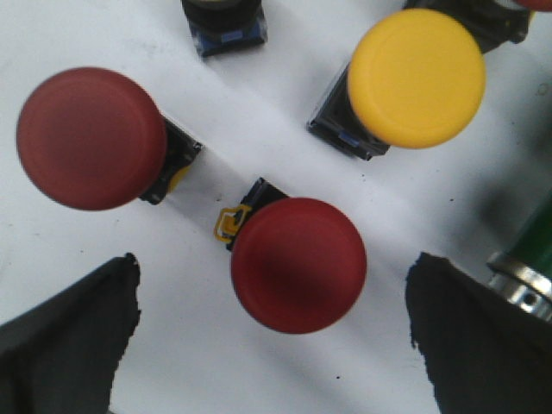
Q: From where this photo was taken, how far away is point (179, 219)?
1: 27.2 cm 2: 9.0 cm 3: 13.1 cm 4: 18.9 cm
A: 4
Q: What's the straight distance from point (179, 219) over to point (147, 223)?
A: 1.4 cm
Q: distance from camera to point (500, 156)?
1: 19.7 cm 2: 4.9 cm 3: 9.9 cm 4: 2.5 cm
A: 1
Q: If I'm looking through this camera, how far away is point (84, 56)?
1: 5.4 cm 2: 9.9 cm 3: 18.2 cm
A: 3
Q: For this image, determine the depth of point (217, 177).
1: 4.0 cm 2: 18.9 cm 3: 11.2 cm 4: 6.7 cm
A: 2
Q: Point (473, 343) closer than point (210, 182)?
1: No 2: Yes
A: 2
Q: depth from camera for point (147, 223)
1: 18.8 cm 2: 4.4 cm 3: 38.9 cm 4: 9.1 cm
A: 1
